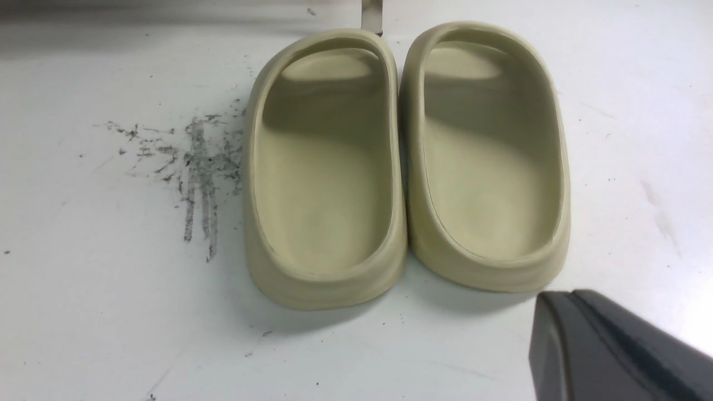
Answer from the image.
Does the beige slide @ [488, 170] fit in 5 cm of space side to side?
nope
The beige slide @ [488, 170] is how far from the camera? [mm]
310 mm
